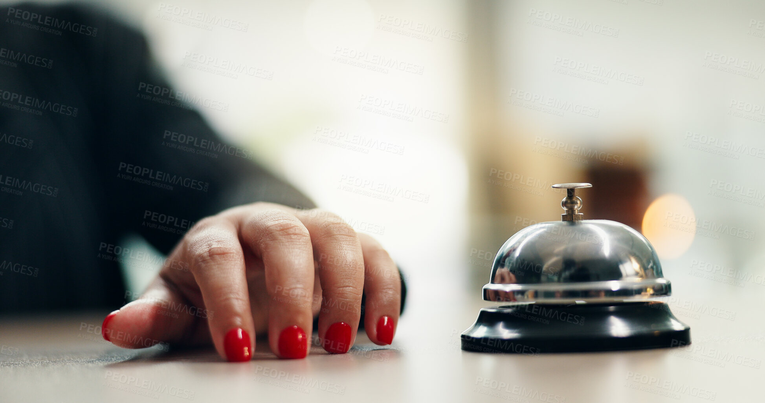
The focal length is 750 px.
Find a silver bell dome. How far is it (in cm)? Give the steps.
Position in the image: (575, 261)
Endpoints: (492, 265), (658, 260)
Apparent size = √((658 − 492)² + (265 − 260)²) = 166 px
Physical size ≈ 6.3 cm
Depth = focal length × physical size ÷ apparent size = 750 × 6.3 ÷ 166 = 28.5 cm
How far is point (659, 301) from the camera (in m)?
0.291
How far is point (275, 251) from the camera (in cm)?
31.5
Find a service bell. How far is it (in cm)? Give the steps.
Position in the image: (576, 289)
Endpoints: (484, 294), (670, 284)
Apparent size = √((670 − 484)² + (294 − 284)²) = 186 px
Physical size ≈ 7.0 cm
Depth = focal length × physical size ÷ apparent size = 750 × 7.0 ÷ 186 = 28.2 cm
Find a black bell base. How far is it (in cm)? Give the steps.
Position in the image: (574, 329)
Endpoints: (461, 336), (686, 327)
Apparent size = √((686 − 461)² + (336 − 327)²) = 225 px
Physical size ≈ 8.4 cm
Depth = focal length × physical size ÷ apparent size = 750 × 8.4 ÷ 225 = 28.0 cm
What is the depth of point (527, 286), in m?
0.282
